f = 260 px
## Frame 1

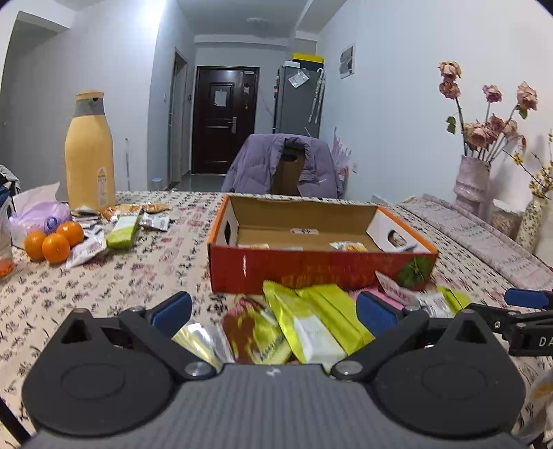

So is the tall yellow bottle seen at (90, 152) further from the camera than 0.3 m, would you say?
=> Yes.
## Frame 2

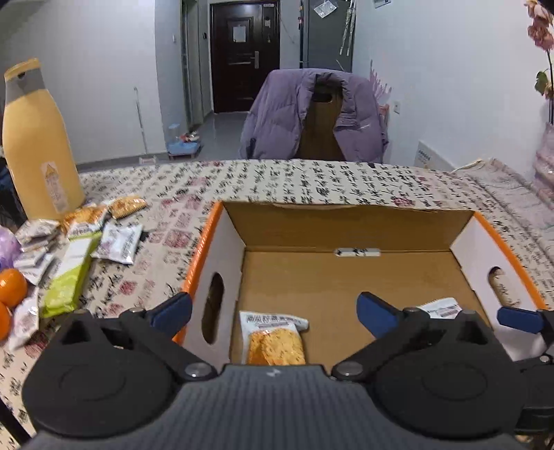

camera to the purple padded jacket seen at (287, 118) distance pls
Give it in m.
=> 0.969 m.
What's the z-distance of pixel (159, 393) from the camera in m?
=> 0.046 m.
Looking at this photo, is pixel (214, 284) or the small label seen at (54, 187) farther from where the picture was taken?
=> The small label seen at (54, 187).
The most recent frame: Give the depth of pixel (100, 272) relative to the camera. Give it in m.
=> 0.275 m.
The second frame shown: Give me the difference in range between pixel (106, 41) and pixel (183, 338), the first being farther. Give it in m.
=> 1.480 m.
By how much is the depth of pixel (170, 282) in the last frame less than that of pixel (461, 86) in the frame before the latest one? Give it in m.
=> 0.533 m.
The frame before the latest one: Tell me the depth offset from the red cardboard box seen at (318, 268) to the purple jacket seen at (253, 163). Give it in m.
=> 0.977 m.
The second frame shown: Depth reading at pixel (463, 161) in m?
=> 0.945 m.
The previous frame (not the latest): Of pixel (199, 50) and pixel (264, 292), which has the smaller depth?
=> Pixel (264, 292).
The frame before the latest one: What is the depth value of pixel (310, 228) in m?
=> 0.543 m.
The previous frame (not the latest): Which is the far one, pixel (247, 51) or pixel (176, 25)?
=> Pixel (247, 51).
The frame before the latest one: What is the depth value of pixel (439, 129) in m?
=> 1.018 m.
